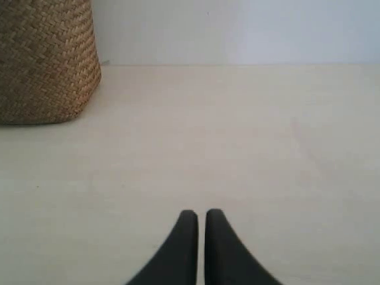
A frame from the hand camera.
does the gripper need to shift right to line up with the basket at (43, 60)
Yes or no?
no
Along the viewing direction, how far away is the basket at (43, 60) in inches?
17 inches from the camera.
